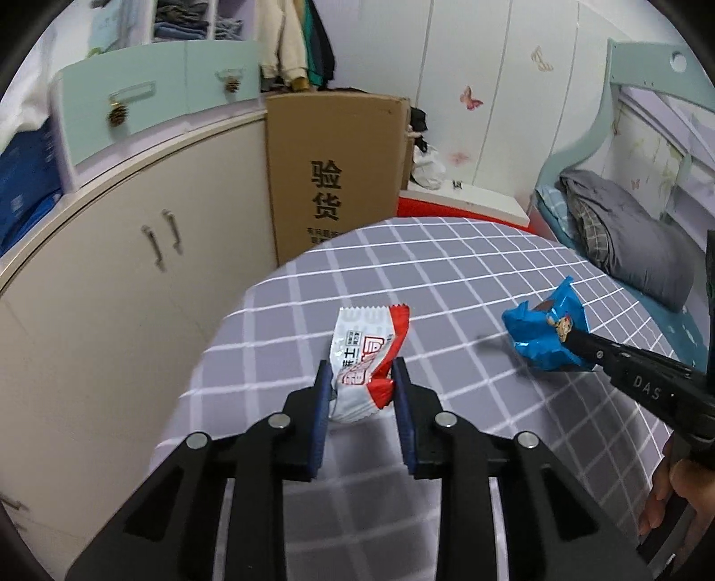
Comparing how far pixel (558, 396) and pixel (137, 412) are from the camera, the farther is pixel (137, 412).
The camera's distance to pixel (488, 266) comes out to 269 mm.
Of pixel (194, 344) and pixel (559, 341), the camera is closer to pixel (559, 341).
The camera sees pixel (185, 337) at a depth of 663 mm.
The z-distance from the camera to pixel (441, 238) is 298 mm.
The distance from pixel (488, 266) to pixel (137, 412) is 794 mm.
Going straight from pixel (558, 396) to pixel (185, 337) covers 820 mm.
The Euclidean distance from pixel (194, 344) to pixel (441, 238) measures 746 mm.
